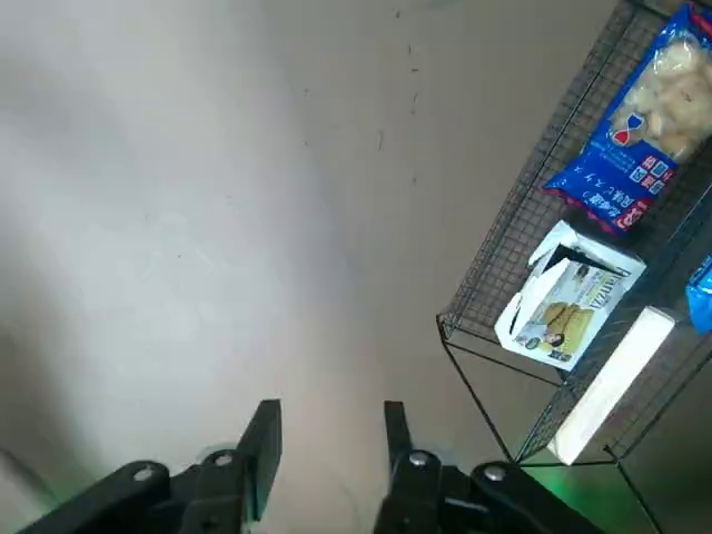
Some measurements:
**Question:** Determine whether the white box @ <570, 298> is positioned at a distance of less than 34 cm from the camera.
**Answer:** no

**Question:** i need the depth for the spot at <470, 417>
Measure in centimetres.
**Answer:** 61.6 cm

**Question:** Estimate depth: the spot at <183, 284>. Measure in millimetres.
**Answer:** 570 mm

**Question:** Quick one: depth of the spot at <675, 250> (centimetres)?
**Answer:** 48.7 cm

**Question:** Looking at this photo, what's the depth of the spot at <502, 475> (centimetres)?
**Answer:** 9.9 cm

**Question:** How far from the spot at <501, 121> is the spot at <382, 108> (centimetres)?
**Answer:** 13.0 cm

